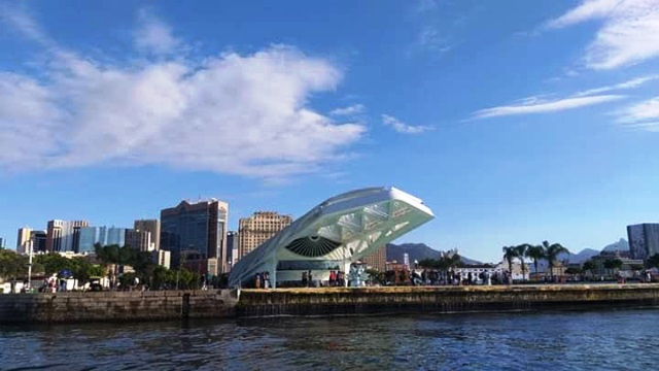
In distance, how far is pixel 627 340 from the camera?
27484mm

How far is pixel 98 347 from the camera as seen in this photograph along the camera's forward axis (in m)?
26.2

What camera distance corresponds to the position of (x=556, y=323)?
3612 cm

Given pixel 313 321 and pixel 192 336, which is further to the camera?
pixel 313 321

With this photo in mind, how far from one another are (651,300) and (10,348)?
172 ft

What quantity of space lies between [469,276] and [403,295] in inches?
515

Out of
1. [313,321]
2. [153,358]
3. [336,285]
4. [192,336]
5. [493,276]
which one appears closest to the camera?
[153,358]

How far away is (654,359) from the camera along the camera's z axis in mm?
22188

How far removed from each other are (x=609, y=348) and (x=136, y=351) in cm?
2140

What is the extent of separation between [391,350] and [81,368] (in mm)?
12689

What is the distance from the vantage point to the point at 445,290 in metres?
45.9

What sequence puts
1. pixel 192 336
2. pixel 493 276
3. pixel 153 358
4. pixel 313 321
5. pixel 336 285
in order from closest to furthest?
pixel 153 358 → pixel 192 336 → pixel 313 321 → pixel 336 285 → pixel 493 276

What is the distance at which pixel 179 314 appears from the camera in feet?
135

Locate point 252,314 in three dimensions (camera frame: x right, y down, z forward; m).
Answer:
(-5.95, 10.02, 42.41)

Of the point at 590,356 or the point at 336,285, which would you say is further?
the point at 336,285

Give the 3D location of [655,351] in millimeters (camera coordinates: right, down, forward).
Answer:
(14298, 7296, 23984)

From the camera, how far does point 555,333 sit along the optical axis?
30531 millimetres

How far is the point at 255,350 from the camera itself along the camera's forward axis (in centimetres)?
2466

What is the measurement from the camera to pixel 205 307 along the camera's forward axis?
137 ft

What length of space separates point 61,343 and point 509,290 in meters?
34.9

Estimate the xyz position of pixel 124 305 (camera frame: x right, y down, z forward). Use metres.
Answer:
(-15.21, 8.88, 40.47)

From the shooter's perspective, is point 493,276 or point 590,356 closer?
point 590,356

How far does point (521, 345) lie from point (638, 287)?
32821 millimetres
